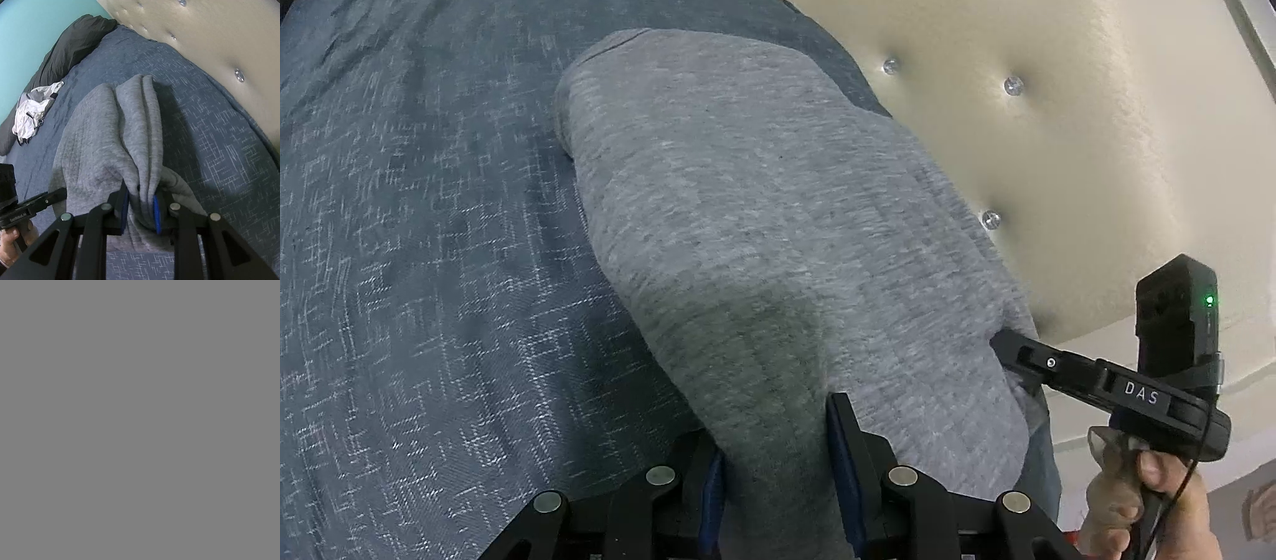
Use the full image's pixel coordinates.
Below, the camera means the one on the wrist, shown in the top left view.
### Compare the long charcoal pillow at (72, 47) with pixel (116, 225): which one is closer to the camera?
Pixel (116, 225) is nearer the lens.

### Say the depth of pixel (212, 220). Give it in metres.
Maybe 0.059 metres.

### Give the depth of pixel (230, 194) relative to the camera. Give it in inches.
Depth: 4.2 inches.

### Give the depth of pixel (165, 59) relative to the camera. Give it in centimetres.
25.4 centimetres.

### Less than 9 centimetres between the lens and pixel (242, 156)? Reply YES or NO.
NO.

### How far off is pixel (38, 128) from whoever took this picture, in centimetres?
About 60.5 centimetres.

